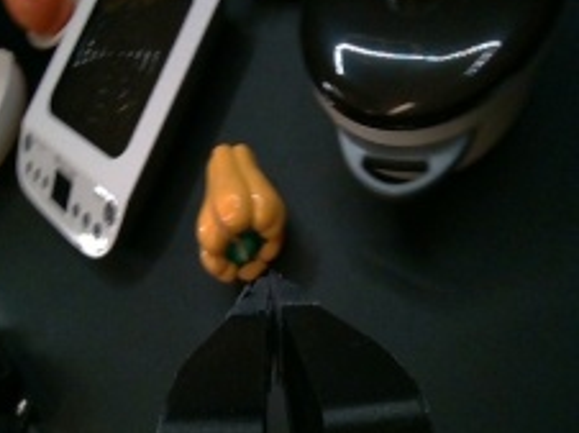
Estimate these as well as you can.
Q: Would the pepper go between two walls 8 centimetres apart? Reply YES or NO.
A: YES
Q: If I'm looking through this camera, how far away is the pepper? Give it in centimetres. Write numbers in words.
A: twenty-two centimetres
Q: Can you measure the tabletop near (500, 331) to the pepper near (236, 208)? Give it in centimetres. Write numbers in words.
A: fourteen centimetres
